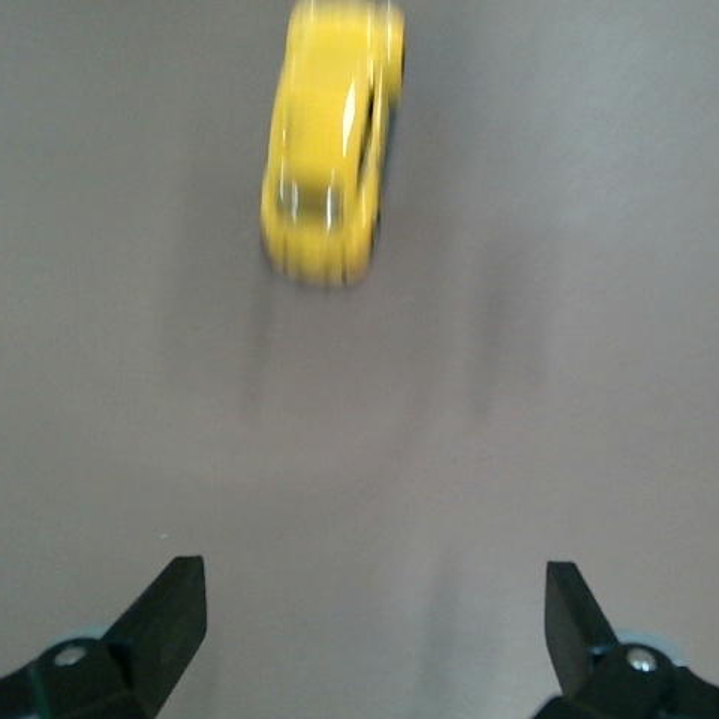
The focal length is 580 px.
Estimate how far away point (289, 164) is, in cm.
19.5
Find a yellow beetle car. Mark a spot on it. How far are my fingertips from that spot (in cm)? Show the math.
Where the fingertips would meet: pixel (380, 572), depth ~ 16.4 cm
Yellow beetle car: pixel (340, 83), depth ~ 19.3 cm
Forward = object depth - fingertip depth = 19.3 - 16.4 = 2.9 cm
Right of the fingertips ~ -1.5 cm
Down from the fingertips ~ -15.3 cm
Straight-line distance = sqrt(forward**2 + right**2 + down**2) = sqrt(2.9**2 + (-1.5)**2 + (-15.3)**2) = 15.6 cm
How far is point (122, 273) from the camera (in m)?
0.247
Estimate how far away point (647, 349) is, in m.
0.236
